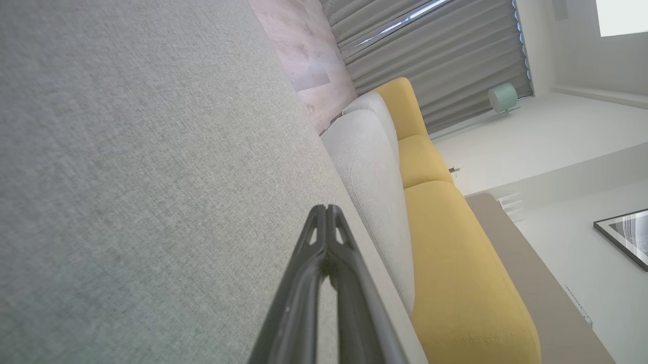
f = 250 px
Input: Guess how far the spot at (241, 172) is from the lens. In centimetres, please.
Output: 18.9 centimetres.
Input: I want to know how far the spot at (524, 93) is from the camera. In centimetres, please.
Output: 306.3 centimetres.
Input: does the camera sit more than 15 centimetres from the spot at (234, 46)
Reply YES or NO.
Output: YES.
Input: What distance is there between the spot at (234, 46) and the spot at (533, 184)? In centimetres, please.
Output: 216.3 centimetres.
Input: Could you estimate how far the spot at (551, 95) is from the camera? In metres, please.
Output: 2.773 metres.
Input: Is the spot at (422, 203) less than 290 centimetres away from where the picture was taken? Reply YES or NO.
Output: YES.
